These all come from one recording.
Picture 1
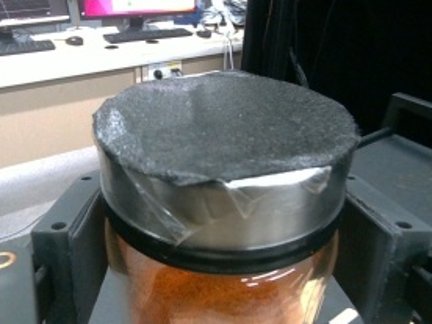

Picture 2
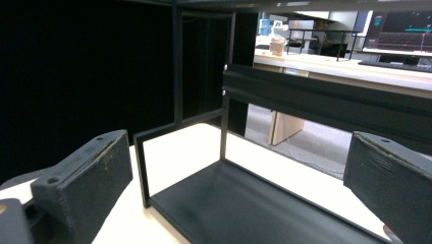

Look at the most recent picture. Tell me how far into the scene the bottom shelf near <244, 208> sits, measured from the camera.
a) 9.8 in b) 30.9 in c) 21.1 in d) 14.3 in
d
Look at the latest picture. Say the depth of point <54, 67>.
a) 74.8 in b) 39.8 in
b
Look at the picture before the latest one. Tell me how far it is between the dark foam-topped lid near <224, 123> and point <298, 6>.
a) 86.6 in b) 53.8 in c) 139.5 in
b
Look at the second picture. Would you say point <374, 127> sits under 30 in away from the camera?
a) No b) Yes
b
